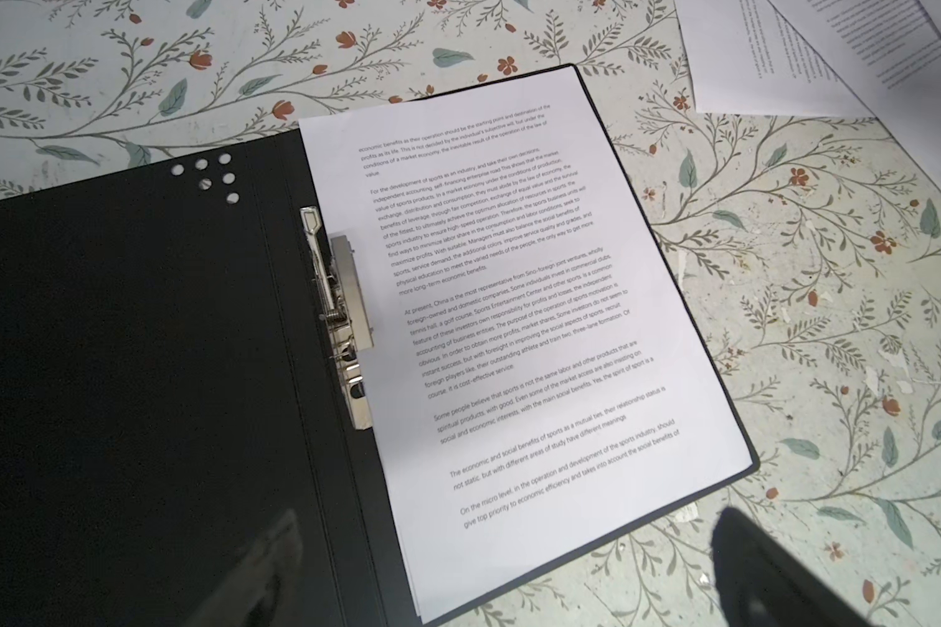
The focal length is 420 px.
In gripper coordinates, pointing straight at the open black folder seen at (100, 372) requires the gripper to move down.
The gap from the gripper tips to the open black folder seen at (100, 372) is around 27.7 cm.
